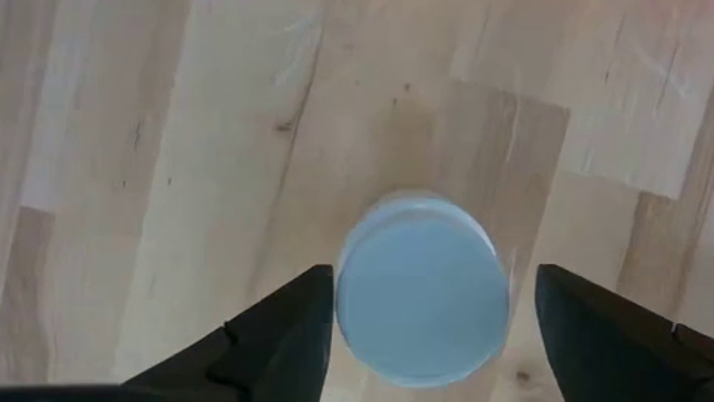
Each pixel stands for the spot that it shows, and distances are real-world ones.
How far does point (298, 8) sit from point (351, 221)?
0.243 feet

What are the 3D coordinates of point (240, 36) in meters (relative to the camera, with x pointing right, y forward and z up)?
(-0.039, 0.168, 0.056)

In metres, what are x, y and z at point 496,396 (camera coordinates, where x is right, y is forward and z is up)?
(0.050, 0.167, -0.070)

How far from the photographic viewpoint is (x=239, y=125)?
170 mm

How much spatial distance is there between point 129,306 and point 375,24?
131 mm

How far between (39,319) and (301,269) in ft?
0.319

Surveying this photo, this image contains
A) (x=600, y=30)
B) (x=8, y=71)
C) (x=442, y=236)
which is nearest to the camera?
(x=442, y=236)

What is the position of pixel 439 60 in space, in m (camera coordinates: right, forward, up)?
(0.028, 0.162, 0.047)

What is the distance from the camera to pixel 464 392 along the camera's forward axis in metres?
0.168

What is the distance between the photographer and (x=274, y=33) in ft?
0.548

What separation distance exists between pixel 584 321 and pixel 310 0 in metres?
0.134

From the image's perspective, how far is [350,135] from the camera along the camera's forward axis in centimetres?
16.7

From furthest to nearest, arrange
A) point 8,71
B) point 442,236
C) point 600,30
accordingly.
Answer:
point 8,71, point 600,30, point 442,236

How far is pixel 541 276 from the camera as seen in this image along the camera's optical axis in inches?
3.96

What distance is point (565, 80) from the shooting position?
158mm

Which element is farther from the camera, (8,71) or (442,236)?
(8,71)

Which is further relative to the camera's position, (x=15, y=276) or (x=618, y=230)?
(x=15, y=276)

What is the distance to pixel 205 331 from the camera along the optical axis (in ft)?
0.578

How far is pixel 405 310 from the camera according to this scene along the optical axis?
102 millimetres

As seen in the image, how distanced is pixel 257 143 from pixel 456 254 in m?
0.094

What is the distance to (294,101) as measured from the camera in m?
0.168

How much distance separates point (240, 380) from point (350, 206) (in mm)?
109

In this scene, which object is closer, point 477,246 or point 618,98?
point 477,246
